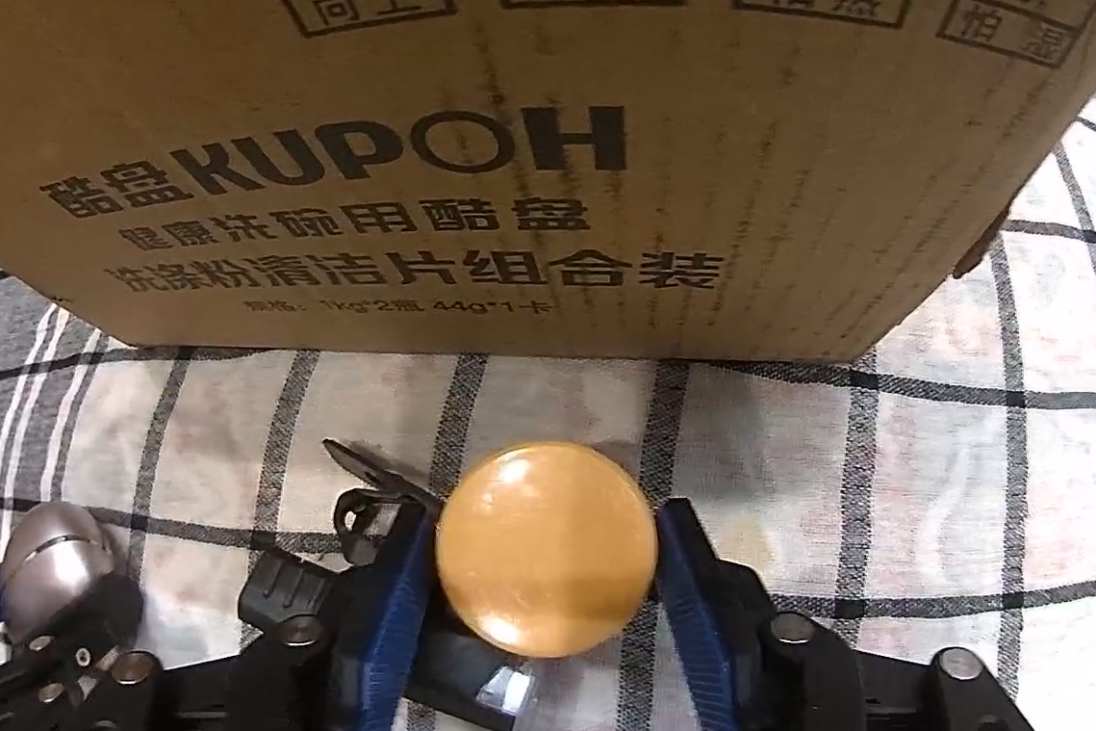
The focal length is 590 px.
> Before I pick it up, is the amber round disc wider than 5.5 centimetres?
No.
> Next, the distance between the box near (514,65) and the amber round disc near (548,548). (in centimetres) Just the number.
7.9
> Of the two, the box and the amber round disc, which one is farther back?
amber round disc
